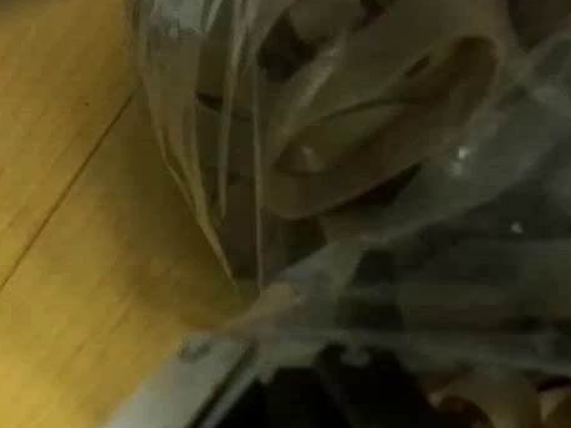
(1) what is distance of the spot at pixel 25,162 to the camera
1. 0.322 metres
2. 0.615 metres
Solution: 1
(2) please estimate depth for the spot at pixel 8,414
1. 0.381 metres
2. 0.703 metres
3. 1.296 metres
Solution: 1
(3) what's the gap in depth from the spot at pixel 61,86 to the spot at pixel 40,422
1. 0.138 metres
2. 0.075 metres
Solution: 2
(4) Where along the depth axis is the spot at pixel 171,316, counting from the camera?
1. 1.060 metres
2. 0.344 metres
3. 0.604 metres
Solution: 2
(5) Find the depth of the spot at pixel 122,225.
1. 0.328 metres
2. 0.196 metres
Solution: 1
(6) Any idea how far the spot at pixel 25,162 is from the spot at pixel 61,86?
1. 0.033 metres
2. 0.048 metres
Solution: 1
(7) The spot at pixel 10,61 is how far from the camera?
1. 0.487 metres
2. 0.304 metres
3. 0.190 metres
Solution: 2
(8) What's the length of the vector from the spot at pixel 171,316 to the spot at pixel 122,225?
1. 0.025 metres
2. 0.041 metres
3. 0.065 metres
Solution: 2
